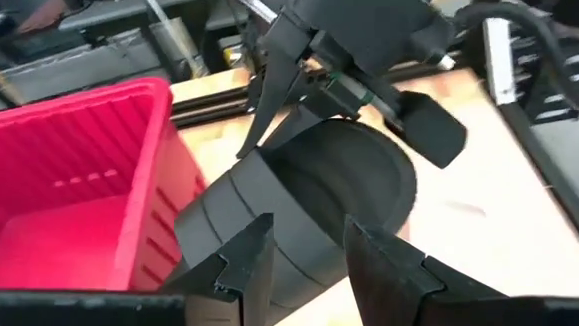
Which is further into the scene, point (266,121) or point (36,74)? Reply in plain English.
Point (36,74) is the farther one.

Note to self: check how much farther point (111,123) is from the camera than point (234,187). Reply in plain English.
Point (111,123) sits 26.9 cm further back.

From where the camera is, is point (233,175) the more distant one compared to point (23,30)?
no

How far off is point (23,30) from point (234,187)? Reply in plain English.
roughly 217.4 cm

